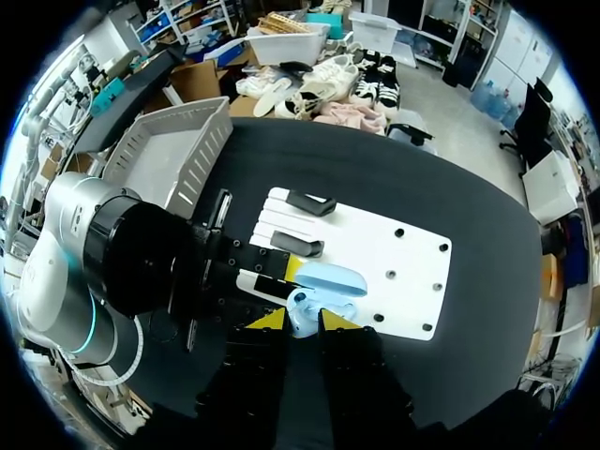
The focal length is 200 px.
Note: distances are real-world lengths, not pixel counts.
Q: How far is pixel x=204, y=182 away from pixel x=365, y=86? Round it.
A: I'd say 72 centimeters.
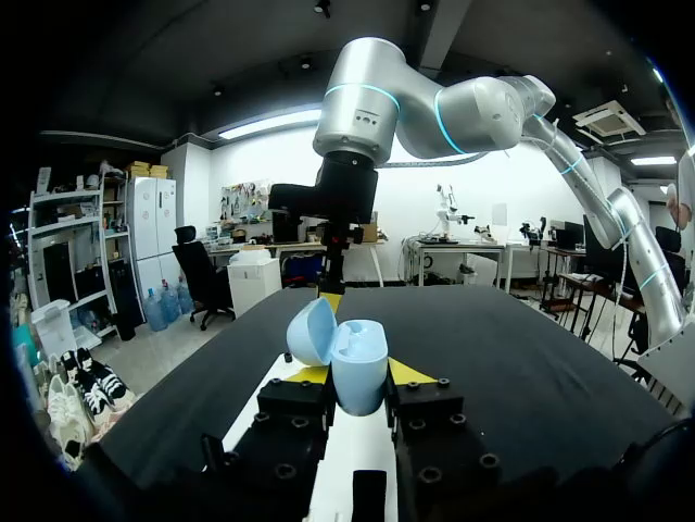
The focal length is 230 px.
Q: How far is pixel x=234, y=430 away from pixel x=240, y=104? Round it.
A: I'd say 369 centimeters.
